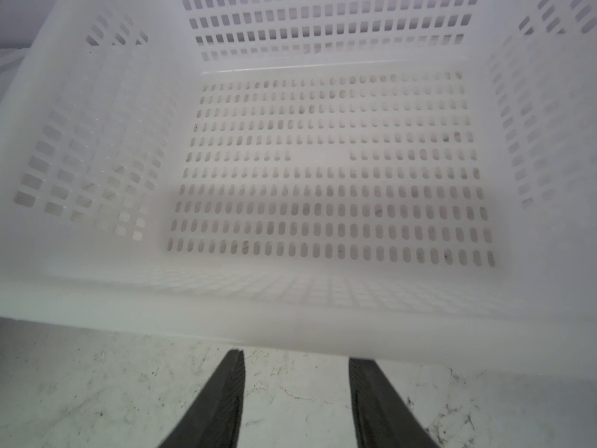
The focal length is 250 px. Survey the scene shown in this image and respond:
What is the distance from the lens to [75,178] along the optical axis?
162 mm

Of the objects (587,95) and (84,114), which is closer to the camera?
(587,95)

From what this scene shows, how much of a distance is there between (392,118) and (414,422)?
0.716 ft

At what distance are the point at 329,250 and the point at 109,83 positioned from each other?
20.4 centimetres

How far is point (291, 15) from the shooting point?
223mm

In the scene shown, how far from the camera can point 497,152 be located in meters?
0.20

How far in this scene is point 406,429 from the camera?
0.200 ft

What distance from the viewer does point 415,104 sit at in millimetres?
226

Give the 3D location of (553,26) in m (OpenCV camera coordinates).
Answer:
(0.169, -0.123, 0.166)

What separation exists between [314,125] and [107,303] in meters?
0.20

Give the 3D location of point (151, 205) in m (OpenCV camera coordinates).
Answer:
(-0.126, -0.015, 0.213)

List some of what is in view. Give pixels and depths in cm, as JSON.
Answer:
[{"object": "white perforated basket", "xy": [211, 310], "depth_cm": 9.6}]

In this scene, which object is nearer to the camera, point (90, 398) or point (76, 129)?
point (76, 129)

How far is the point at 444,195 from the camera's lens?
202 mm

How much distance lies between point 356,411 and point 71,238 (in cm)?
18.6

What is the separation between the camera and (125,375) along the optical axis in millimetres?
187

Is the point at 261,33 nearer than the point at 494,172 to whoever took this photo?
No

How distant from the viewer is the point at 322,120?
23.3cm
